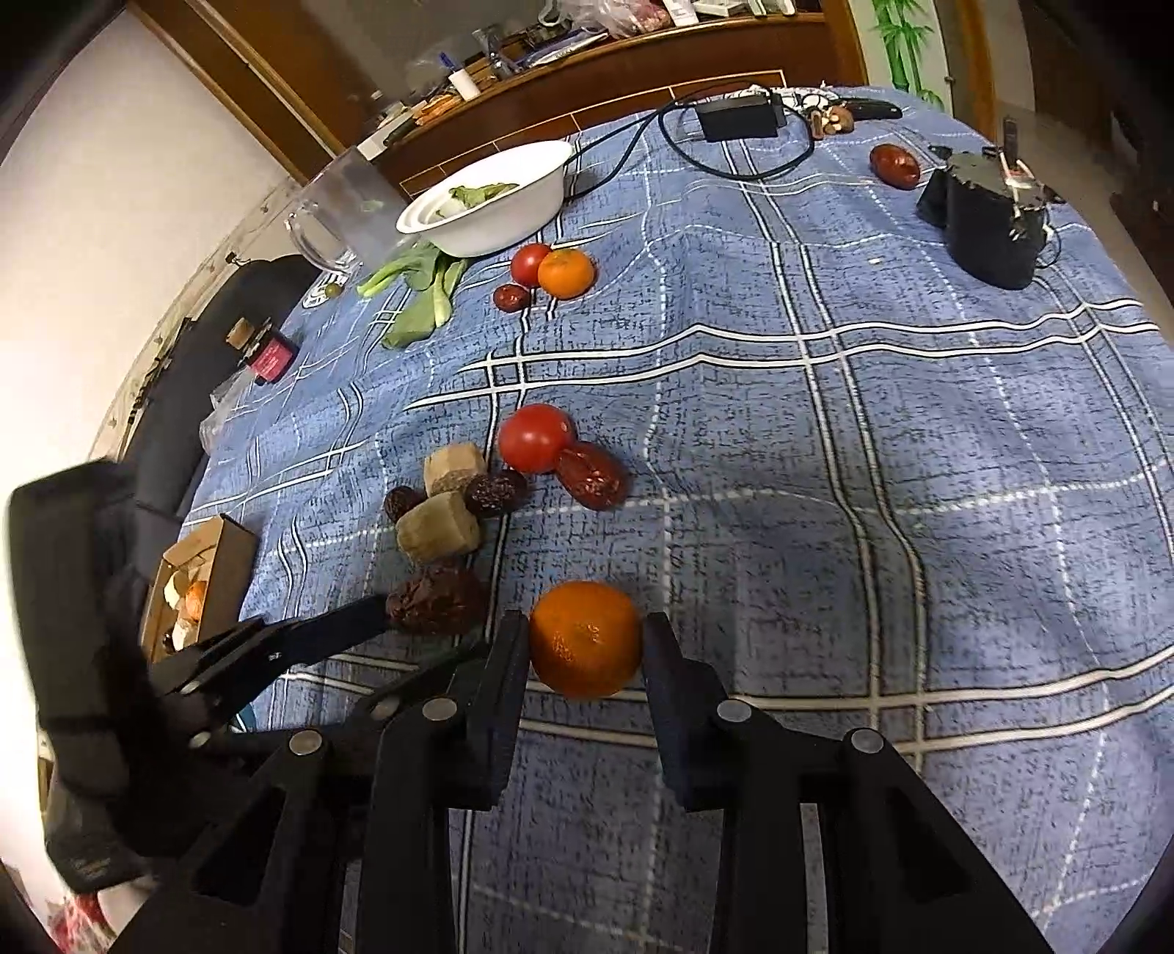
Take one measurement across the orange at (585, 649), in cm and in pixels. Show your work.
Actual size ≈ 3.3 cm
Endpoints: (585, 581), (585, 698)
Apparent size = 698 - 581 = 117 px
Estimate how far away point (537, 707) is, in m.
0.150
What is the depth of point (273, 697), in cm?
21.4
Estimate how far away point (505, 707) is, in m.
0.084
